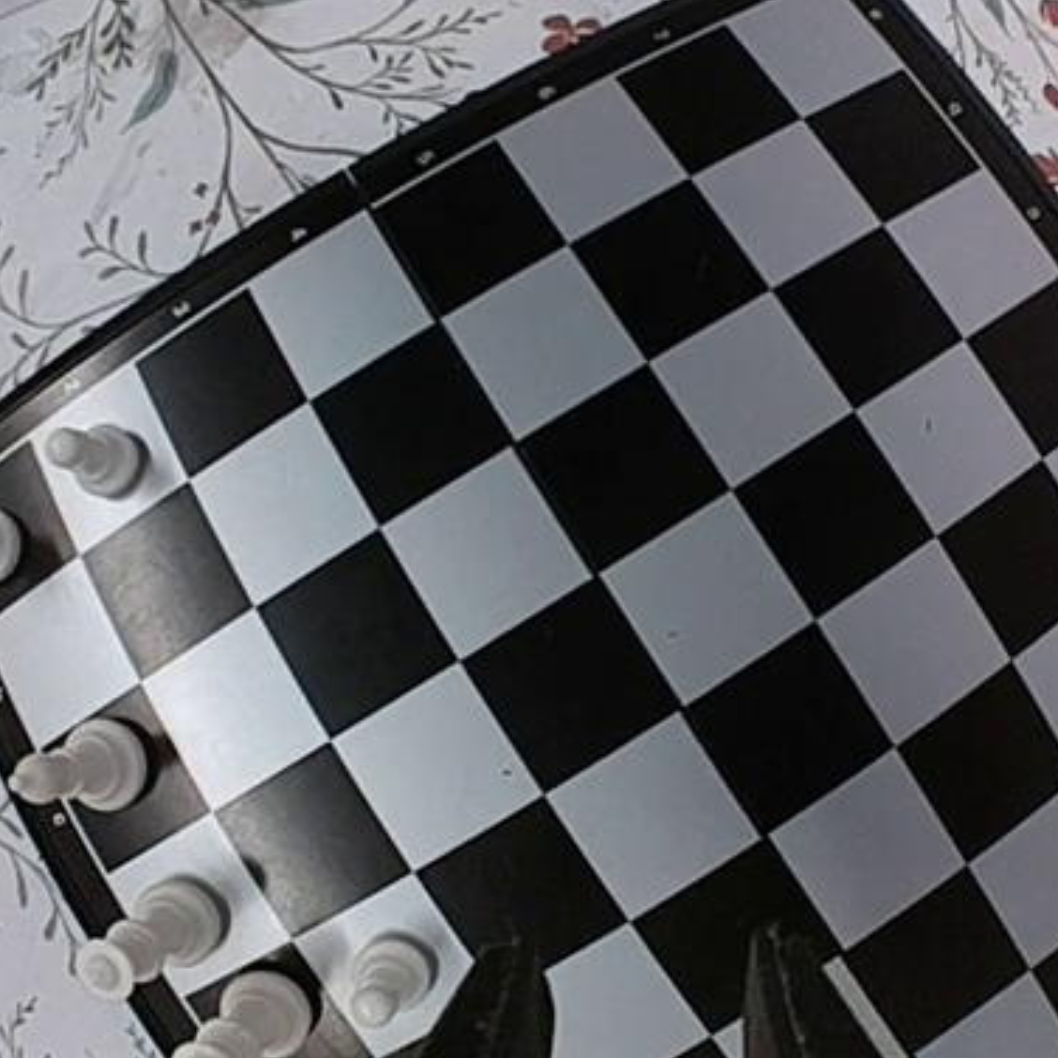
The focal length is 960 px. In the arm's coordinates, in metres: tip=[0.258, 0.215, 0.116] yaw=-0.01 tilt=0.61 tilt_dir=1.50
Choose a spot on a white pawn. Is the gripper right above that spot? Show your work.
White pawn: at (178, 918)
Spot straight below the gripper: (621, 830)
Offset right in the picture ≈ -0.090 m
Offset up in the picture ≈ -0.020 m
Picture right, in the arm's axes = (cos(yaw), sin(yaw)) = (cos(-0.01), sin(-0.01)) = (1.000, -0.010)
Picture up, in the arm's axes = (-sin(yaw), cos(yaw)) = (0.010, 1.000)
Move = offset right × picture right + offset up × picture up = -0.090 × (1.000, -0.010) + (-0.020) × (0.010, 1.000) = (-0.090, -0.019) m
Target = tip + move = (0.258, 0.215) + (-0.090, -0.019) = (0.168, 0.196) m
Length of the move = √((-0.090)² + (-0.019)²) = 0.092 m
Lined up (within 0.02 m)? 0.092 ≥ 0.02, so no
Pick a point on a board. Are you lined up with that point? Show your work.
Board: at (685, 521)
Spot straight below the gripper: (621, 830)
Offset right in the picture ≈ 0.014 m
Offset up in the picture ≈ 0.061 m
Picture right, in the arm's axes = (cos(yaw), sin(yaw)) = (cos(-0.01), sin(-0.01)) = (1.000, -0.010)
Picture up, in the arm's axes = (-sin(yaw), cos(yaw)) = (0.010, 1.000)
Move = offset right × picture right + offset up × picture up = 0.014 × (1.000, -0.010) + 0.061 × (0.010, 1.000) = (0.015, 0.061) m
Target = tip + move = (0.258, 0.215) + (0.015, 0.061) = (0.273, 0.276) m
Length of the move = √(0.015² + 0.061²) = 0.063 m
Lined up (within 0.02 m)? 0.063 ≥ 0.02, so no
